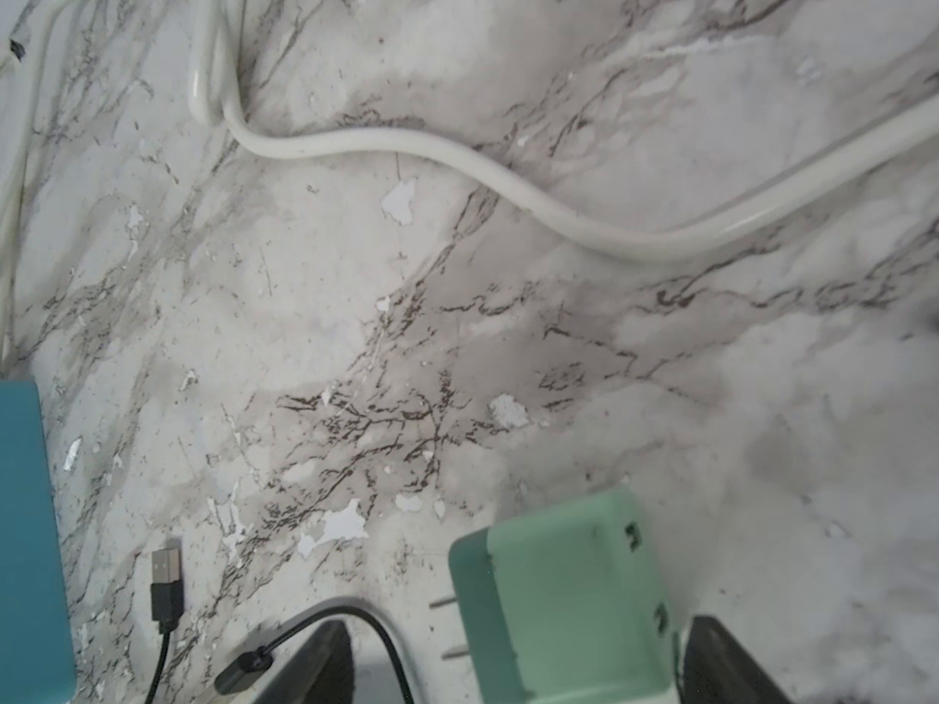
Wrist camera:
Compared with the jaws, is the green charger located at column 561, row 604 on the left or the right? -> Right.
